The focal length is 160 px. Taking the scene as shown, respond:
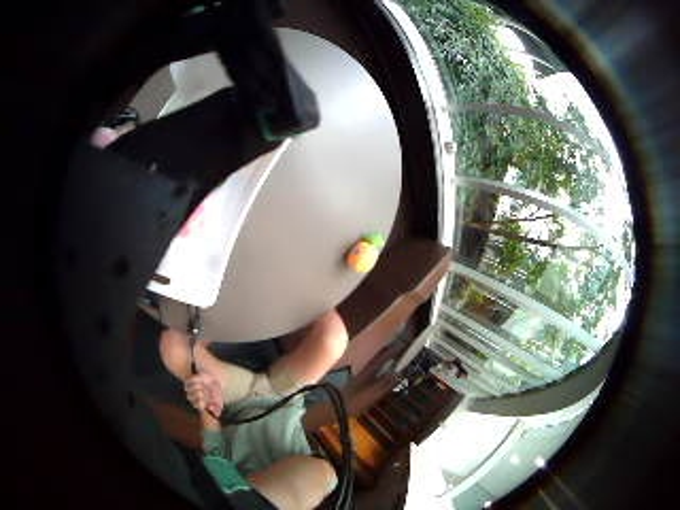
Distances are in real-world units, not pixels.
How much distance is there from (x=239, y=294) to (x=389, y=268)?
109.6 cm

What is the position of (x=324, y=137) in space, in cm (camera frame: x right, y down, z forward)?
(-5.3, -27.3, 35.2)

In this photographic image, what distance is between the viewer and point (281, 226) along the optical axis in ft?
1.226

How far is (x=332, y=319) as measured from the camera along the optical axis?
56.9cm

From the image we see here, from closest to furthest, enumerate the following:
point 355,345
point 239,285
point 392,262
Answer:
1. point 239,285
2. point 355,345
3. point 392,262

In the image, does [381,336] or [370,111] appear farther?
[381,336]

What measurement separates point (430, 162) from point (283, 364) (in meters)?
1.535

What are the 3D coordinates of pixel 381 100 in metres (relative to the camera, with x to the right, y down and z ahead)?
(0.114, -0.457, 0.385)

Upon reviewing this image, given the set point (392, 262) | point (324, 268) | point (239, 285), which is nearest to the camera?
point (239, 285)

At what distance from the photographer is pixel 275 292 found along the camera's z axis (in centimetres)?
41.7

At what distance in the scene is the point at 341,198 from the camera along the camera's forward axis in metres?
0.441

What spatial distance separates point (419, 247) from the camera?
1364 millimetres

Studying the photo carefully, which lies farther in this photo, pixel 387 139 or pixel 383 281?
pixel 383 281

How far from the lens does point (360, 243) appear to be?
522 mm

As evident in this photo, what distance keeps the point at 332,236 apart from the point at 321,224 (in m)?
0.054

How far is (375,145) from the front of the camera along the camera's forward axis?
44.0cm

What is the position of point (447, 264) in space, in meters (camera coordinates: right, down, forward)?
(0.945, 0.176, 1.323)

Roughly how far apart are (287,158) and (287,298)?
37.9cm

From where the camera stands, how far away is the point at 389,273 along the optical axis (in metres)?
1.209

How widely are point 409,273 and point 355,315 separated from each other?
509mm

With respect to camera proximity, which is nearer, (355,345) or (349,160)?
(349,160)

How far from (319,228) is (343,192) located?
0.122 meters

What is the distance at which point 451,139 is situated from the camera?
104.3 cm
